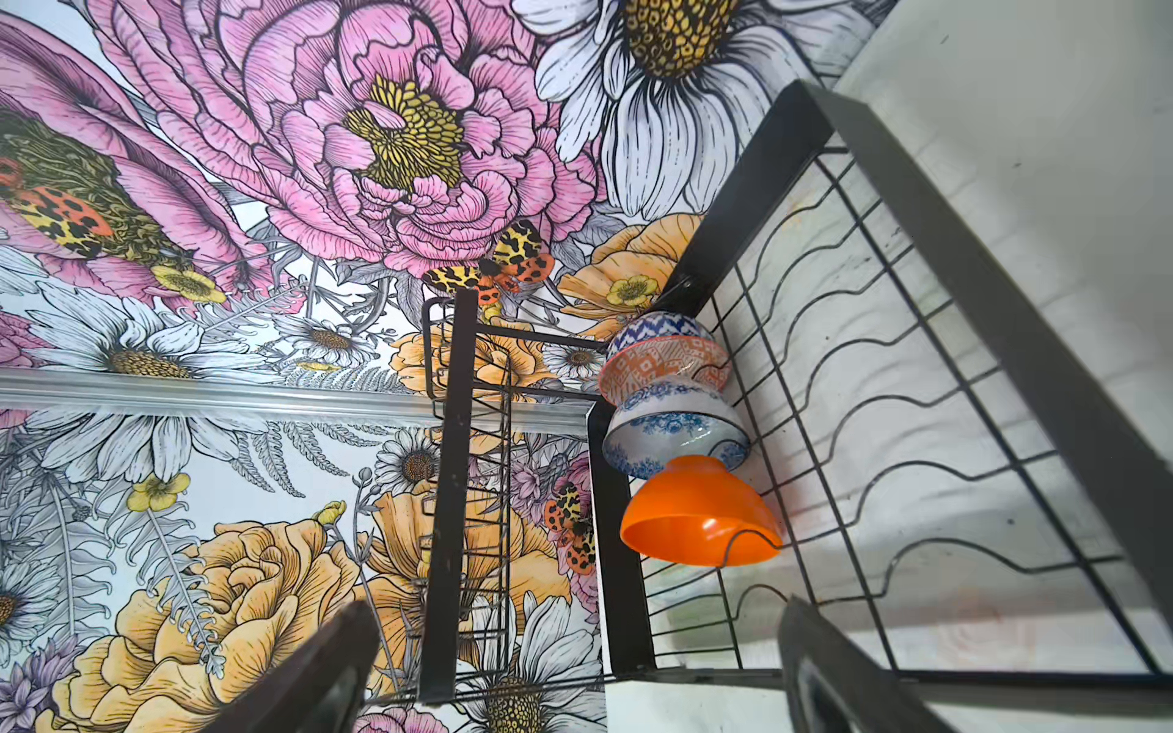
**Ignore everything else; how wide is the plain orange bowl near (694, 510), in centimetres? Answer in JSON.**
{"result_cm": 10}

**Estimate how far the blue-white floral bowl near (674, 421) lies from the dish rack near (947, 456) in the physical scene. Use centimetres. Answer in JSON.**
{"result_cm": 15}

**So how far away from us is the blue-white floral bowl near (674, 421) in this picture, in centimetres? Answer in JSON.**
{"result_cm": 31}

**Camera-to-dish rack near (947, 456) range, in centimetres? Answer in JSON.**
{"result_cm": 20}

